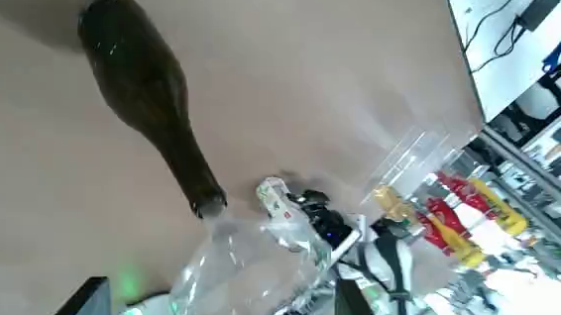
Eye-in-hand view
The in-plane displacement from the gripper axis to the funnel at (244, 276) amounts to 0.005 m right and 0.052 m down.
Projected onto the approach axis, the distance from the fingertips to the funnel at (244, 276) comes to 0.121 m.
